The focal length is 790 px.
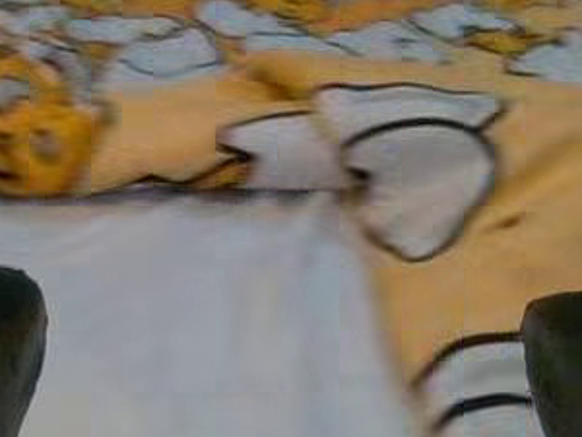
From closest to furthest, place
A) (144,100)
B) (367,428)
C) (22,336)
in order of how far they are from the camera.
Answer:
(22,336), (367,428), (144,100)

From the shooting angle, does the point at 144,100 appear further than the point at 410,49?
No

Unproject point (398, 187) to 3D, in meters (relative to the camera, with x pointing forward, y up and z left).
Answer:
(0.487, 0.018, -0.064)

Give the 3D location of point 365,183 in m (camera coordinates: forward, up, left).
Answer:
(0.499, 0.021, -0.045)

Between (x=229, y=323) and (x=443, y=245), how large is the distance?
0.131 meters

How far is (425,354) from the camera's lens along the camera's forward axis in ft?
1.213

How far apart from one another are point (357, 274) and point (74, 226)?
0.163 metres

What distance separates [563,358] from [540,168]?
1.268 ft

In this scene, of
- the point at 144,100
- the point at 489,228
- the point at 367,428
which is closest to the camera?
the point at 367,428

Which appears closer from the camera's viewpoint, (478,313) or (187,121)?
(478,313)

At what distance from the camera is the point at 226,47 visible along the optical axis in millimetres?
725

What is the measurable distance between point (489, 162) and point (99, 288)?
0.236 meters

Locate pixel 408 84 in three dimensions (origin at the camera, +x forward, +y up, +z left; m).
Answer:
(0.512, 0.084, -0.073)

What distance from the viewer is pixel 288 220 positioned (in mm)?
472

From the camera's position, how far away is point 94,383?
343 mm

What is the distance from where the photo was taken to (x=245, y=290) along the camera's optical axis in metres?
0.399

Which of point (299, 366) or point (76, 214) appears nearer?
point (299, 366)

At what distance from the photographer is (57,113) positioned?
1.762 feet

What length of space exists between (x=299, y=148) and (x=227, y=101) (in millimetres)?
64

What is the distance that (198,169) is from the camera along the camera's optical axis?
499mm

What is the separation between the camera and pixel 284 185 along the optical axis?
1.657 ft

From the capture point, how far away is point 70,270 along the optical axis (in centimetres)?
40.7

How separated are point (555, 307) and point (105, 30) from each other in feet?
2.334
